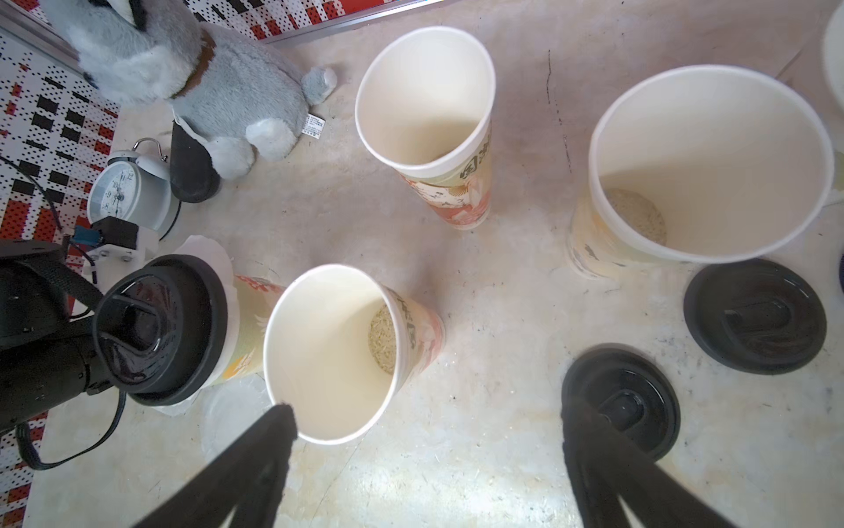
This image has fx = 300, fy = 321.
Compared with the jaws, is the black round plastic lid at x=611, y=376 on the left or the right?
1. left
2. right
Answer: 2
tool tip to the cup at x=426, y=94, distance please
1. 209 mm
2. 110 mm
Answer: 1
